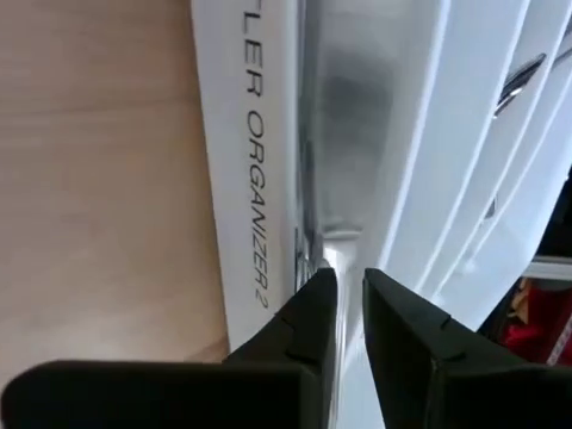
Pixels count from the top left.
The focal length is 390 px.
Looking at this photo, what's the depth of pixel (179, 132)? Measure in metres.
0.109 m.
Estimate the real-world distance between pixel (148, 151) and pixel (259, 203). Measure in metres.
0.034 m.
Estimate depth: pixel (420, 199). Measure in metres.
0.185 m.
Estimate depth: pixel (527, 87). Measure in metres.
0.187 m.
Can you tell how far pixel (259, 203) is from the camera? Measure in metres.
0.101 m.
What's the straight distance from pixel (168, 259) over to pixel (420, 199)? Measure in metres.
0.121 m.
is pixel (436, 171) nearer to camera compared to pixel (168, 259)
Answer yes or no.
No.
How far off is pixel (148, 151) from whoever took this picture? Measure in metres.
0.106 m.
